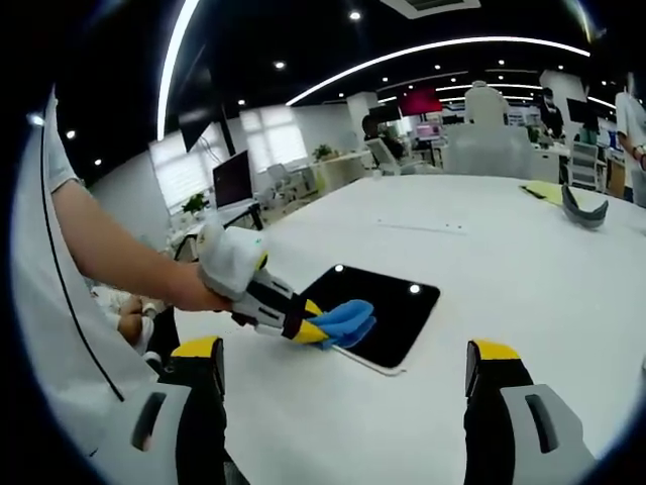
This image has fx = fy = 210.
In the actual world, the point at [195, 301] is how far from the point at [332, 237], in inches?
Roughly 16.6 inches.

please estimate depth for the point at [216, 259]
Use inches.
It's about 7.3 inches away.

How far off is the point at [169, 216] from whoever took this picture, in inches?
123.1 inches.

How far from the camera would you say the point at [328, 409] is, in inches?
That's 7.2 inches.

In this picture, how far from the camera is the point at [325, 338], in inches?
Roughly 10.3 inches.

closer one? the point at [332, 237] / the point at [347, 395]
That's the point at [347, 395].

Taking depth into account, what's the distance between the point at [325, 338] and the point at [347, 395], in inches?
Close to 3.3 inches.

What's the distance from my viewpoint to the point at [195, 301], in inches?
It's about 8.1 inches away.

